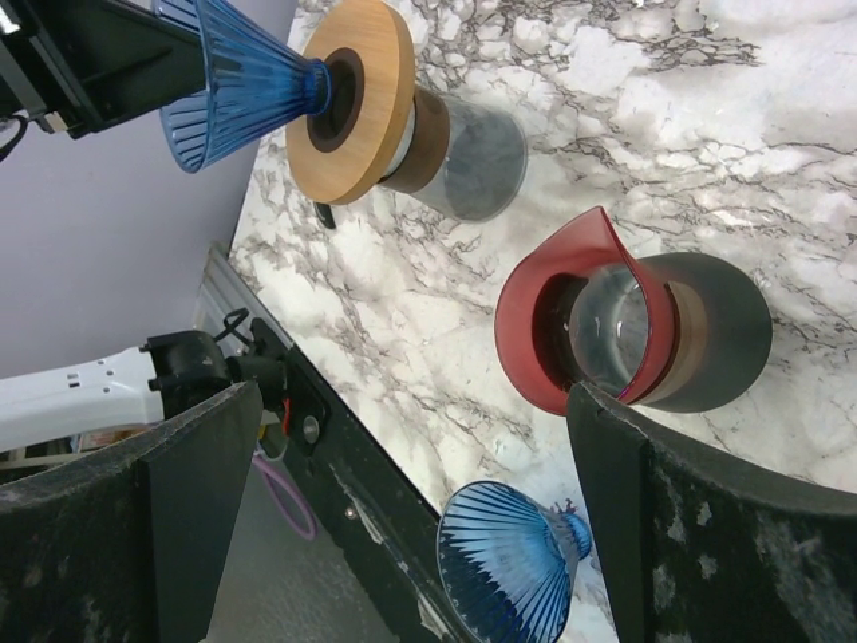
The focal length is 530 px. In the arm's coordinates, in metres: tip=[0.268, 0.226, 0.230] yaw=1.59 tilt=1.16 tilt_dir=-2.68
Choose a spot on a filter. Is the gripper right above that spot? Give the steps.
Filter: pixel (510, 555)
Going straight down, the gripper lands at: (690, 384)
Gap right in the picture ≈ -0.109 m
Gap up in the picture ≈ -0.111 m
Picture right, in the arm's axes = (cos(yaw), sin(yaw)) = (cos(1.59), sin(1.59)) = (-0.019, 1.000)
Picture up, in the arm's axes = (-sin(yaw), cos(yaw)) = (-1.000, -0.019)
Move = gap right × picture right + gap up × picture up = -0.109 × (-0.019, 1.000) + (-0.111) × (-1.000, -0.019) = (0.113, -0.107) m
Goal = tip + move = (0.268, 0.226) + (0.113, -0.107) = (0.381, 0.119) m
Length of the move = √(0.113² + (-0.107)²) = 0.156 m
Lined up (within 0.02 m)? 0.156 ≥ 0.02, so no
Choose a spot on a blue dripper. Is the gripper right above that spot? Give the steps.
Blue dripper: pixel (263, 86)
Going straight down, the gripper lands at: (690, 384)
Gap right in the picture ≈ -0.125 m
Gap up in the picture ≈ 0.154 m
Picture right, in the arm's axes = (cos(yaw), sin(yaw)) = (cos(1.59), sin(1.59)) = (-0.019, 1.000)
Picture up, in the arm's axes = (-sin(yaw), cos(yaw)) = (-1.000, -0.019)
Move = gap right × picture right + gap up × picture up = -0.125 × (-0.019, 1.000) + 0.154 × (-1.000, -0.019) = (-0.152, -0.128) m
Goal = tip + move = (0.268, 0.226) + (-0.152, -0.128) = (0.116, 0.098) m
Length of the move = √((-0.152)² + (-0.128)²) = 0.199 m
Lined up (within 0.02 m)? 0.199 ≥ 0.02, so no
